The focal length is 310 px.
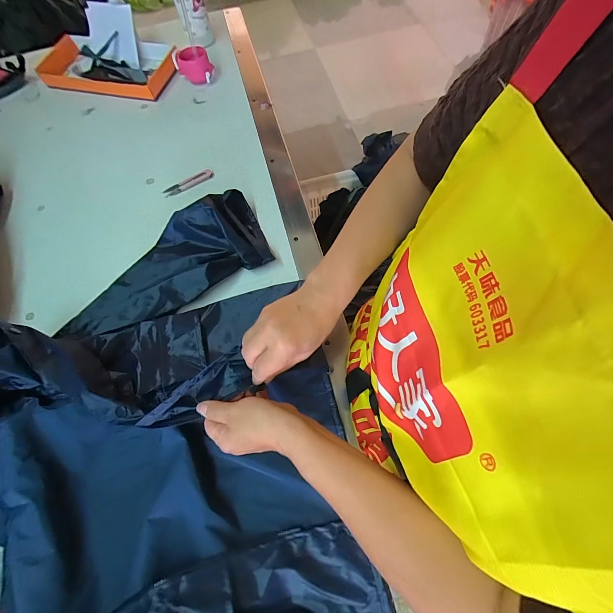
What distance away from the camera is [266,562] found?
35.3 centimetres

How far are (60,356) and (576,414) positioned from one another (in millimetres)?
511

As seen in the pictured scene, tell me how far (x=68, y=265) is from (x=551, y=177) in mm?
710

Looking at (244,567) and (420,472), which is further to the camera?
(244,567)

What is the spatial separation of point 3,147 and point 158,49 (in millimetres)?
424

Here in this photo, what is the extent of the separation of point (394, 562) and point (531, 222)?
25.1 cm

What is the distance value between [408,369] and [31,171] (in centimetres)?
85.9

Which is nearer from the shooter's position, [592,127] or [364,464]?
[592,127]

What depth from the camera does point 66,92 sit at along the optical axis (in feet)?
2.471

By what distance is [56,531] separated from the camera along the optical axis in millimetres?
368

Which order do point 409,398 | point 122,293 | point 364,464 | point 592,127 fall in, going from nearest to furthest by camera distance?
point 592,127 → point 409,398 → point 364,464 → point 122,293

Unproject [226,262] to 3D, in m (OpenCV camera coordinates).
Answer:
(-0.128, -0.071, 0.492)

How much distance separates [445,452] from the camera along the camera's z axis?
0.633ft

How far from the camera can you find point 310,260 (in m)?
2.071

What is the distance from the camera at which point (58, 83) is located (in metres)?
0.740

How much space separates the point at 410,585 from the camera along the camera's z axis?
8.72 inches

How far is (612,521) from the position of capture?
0.391 ft

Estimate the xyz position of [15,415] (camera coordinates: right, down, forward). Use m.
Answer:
(-0.381, 0.143, 0.403)

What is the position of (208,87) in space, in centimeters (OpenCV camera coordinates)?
(-23.0, -51.4, 72.1)

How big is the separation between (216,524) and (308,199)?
1088 mm

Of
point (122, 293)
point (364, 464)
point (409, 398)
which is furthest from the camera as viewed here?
point (122, 293)

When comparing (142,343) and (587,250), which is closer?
(587,250)

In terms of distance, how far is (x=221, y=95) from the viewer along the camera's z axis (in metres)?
0.726
